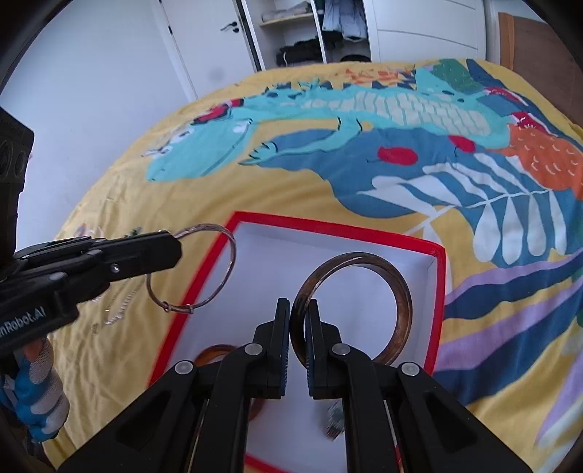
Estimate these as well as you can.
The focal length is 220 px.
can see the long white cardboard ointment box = false
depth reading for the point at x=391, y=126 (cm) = 33.4
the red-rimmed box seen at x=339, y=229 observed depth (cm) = 19.4
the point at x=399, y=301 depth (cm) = 12.3
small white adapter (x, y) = no small white adapter in this image
